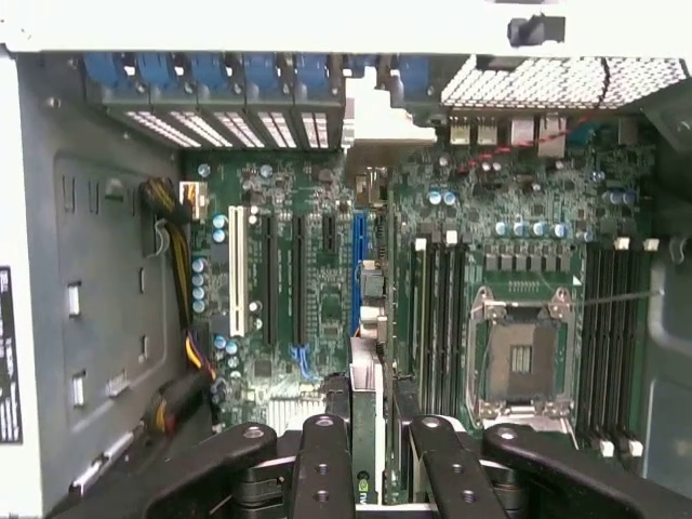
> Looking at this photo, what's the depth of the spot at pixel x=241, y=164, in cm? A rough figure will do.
29 cm.
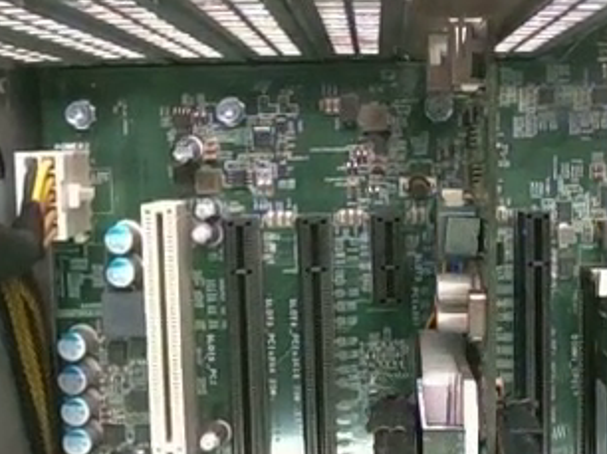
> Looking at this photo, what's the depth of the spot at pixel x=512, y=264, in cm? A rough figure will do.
22 cm.
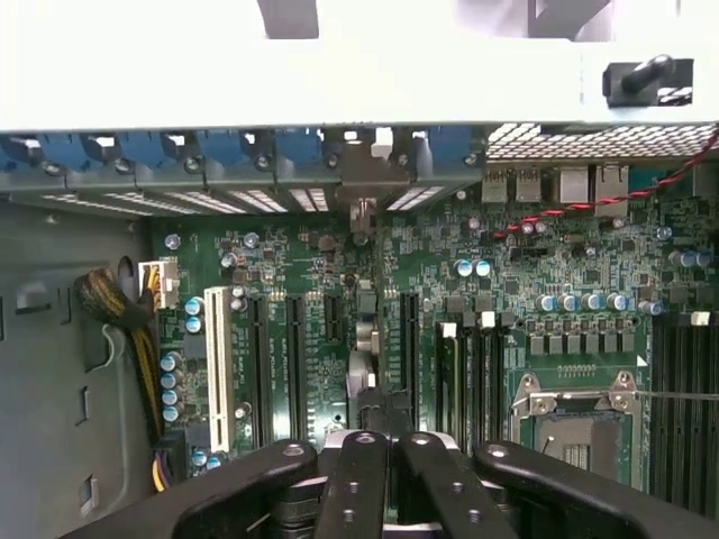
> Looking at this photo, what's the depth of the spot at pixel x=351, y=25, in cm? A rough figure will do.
25 cm.
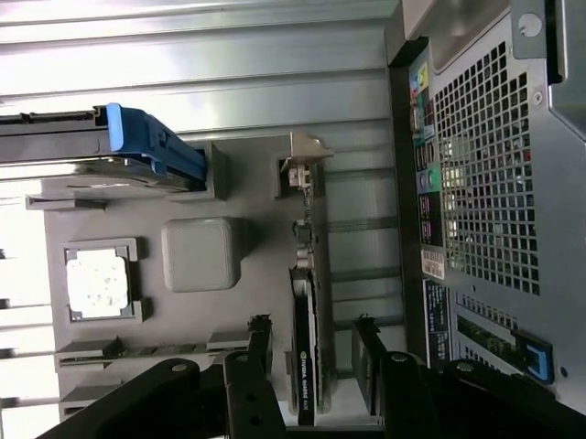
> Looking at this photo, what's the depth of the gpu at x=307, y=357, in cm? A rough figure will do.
21 cm.
